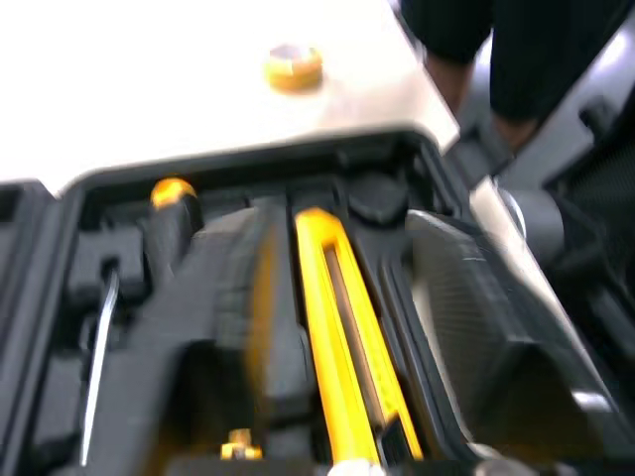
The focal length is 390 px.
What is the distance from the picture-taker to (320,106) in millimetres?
283

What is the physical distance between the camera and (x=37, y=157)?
9.86 inches

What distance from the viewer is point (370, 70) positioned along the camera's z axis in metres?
0.316

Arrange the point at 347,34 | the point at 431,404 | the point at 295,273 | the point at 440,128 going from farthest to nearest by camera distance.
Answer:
1. the point at 347,34
2. the point at 440,128
3. the point at 295,273
4. the point at 431,404

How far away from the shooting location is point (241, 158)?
182 millimetres

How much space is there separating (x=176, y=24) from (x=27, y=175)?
0.758 ft

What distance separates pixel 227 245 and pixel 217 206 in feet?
0.397

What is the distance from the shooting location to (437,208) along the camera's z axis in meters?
0.173

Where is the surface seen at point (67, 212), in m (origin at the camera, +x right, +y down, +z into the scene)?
(-0.114, -0.011, 0.178)

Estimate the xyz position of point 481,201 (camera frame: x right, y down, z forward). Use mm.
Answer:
(92, -20, 218)

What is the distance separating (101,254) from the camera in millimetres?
165

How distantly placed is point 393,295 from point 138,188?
0.128 m

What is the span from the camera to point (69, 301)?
0.156 meters

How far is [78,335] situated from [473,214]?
0.167m

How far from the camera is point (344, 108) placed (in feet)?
0.920

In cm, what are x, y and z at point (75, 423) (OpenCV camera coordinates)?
(-8.0, 6.2, 12.8)

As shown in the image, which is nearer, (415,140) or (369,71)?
(415,140)

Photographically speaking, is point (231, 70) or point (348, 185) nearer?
point (348, 185)

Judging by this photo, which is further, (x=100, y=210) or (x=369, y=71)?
(x=369, y=71)

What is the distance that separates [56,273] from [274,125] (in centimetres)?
16.1

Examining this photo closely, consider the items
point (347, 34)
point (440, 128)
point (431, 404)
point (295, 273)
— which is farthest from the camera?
point (347, 34)

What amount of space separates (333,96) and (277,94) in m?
0.043

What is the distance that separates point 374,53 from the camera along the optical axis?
33.8 centimetres
